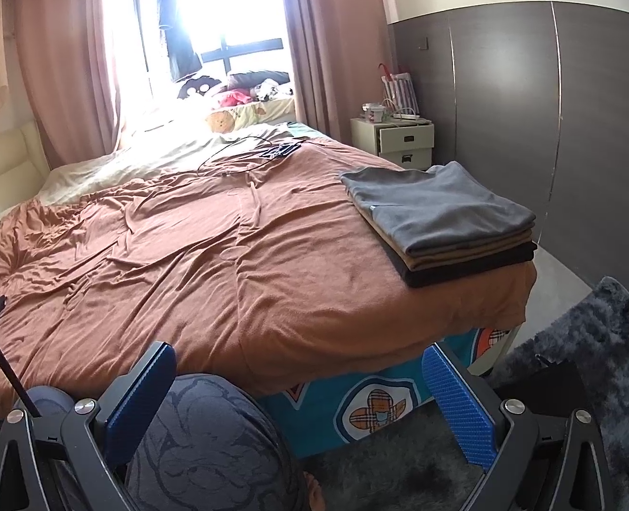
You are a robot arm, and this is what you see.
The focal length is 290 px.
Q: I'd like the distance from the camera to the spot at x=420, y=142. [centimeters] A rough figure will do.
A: 171 centimeters from the camera.
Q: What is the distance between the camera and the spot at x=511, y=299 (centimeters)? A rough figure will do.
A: 50 centimeters.
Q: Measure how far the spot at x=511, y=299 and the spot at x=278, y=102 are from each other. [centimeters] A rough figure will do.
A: About 173 centimeters.
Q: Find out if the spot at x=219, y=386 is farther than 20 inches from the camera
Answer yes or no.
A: No.
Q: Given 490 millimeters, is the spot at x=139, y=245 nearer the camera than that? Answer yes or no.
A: No.
